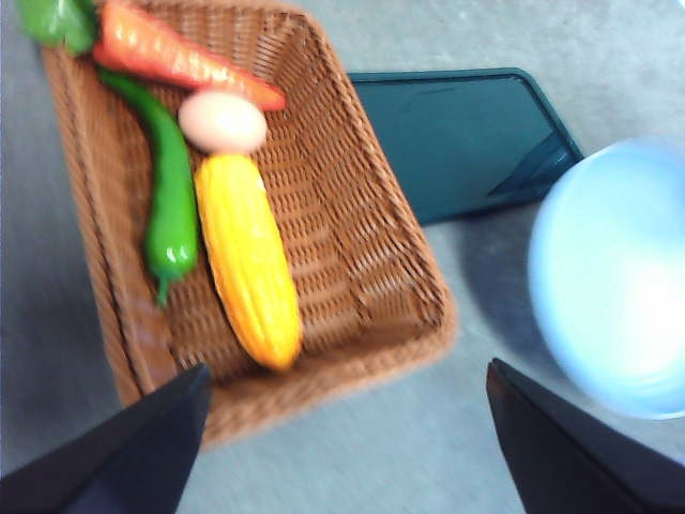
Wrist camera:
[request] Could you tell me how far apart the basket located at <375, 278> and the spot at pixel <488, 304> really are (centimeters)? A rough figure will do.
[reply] 12
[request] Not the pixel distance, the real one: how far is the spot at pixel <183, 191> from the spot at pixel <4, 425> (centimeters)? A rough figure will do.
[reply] 16
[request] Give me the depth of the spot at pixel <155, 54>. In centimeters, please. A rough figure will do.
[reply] 32
